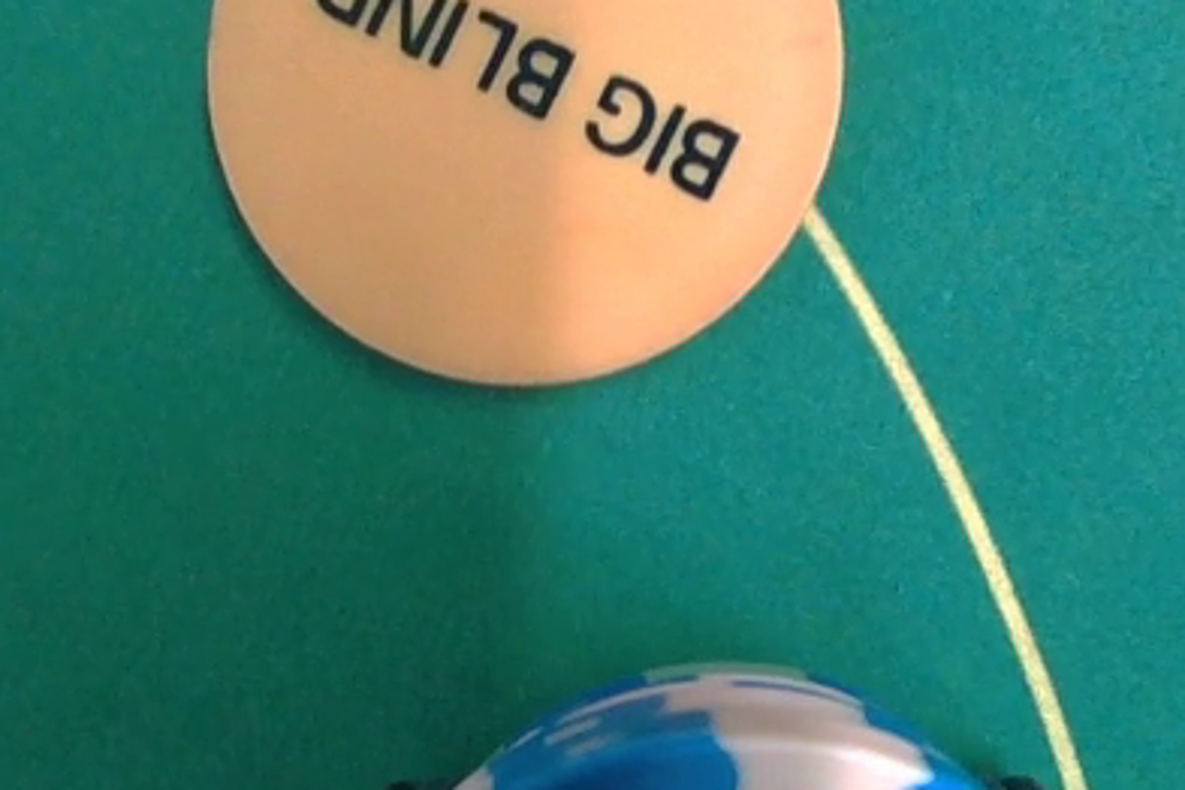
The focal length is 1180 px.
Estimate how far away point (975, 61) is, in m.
0.093
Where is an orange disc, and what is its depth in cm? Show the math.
Pixel: (526, 46)
Edge pixels: (209, 64), (839, 64)
Apparent size = 839 - 209 = 630 px
True size ≈ 4.9 cm
Distance = focal length · true size / apparent size = 1180 · 4.9 / 630 = 9.2 cm
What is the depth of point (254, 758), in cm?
9.7
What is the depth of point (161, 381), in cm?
9.5
